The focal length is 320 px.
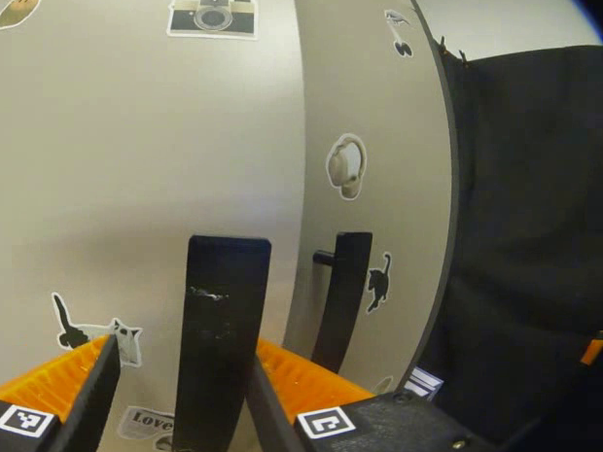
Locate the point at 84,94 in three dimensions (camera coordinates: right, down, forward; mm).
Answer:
(-94, -69, 104)

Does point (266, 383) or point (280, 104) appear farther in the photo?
point (280, 104)

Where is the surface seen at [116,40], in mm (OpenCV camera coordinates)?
(-80, -104, 105)

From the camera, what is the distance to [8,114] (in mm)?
90

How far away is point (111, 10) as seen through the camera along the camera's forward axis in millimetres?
102

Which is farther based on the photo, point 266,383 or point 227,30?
point 227,30

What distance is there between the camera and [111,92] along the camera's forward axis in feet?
0.35

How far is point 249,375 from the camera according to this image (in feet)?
0.38

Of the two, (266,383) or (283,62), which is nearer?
(266,383)

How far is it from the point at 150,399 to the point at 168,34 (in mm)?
213

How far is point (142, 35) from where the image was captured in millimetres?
109

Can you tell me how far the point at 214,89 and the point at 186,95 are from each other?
0.043 feet

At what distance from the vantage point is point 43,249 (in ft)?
0.34

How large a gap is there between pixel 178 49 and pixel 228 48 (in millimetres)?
24

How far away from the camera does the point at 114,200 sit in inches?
4.45

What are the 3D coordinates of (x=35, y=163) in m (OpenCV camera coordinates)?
(-0.117, -0.032, 0.099)

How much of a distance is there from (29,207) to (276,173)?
4.58 inches

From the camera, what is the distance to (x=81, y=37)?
9.9cm

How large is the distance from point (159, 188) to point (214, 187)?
23 mm

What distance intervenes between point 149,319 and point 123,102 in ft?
0.37

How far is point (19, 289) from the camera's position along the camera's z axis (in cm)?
10.1
